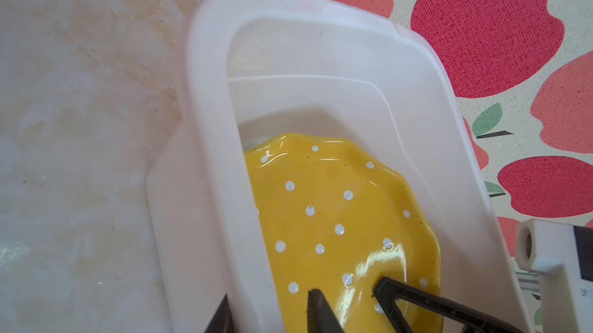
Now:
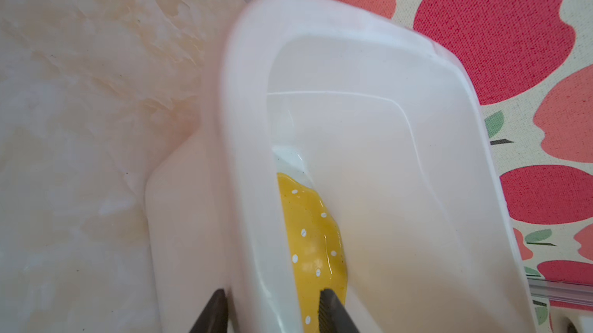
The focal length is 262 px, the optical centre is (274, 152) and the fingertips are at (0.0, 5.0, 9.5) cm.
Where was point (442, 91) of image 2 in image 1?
[412, 70]
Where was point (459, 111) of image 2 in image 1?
[430, 89]
